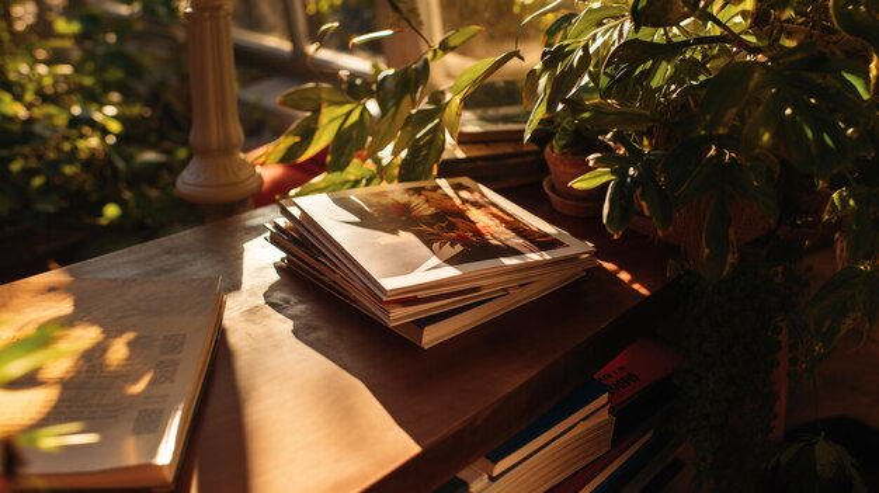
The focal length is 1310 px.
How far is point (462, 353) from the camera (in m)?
1.067
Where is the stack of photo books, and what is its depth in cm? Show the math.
Pixel: (426, 254)
Edges: (268, 238), (591, 266)
Size in pixels = √((591 − 268)² + (266 − 238)²) = 324 px
Real size ≈ 28.0 cm
Distance = focal length × real size ÷ size in pixels = 1310 × 28.0 ÷ 324 = 113.2 cm
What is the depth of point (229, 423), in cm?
98.4
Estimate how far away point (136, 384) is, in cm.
97.9
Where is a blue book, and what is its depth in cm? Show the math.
Pixel: (546, 427)
Edges: (479, 469), (607, 388)
Size in pixels = √((607 − 479)² + (469 − 388)²) = 151 px
Real size ≈ 13.0 cm
Distance = focal length × real size ÷ size in pixels = 1310 × 13.0 ÷ 151 = 112.8 cm
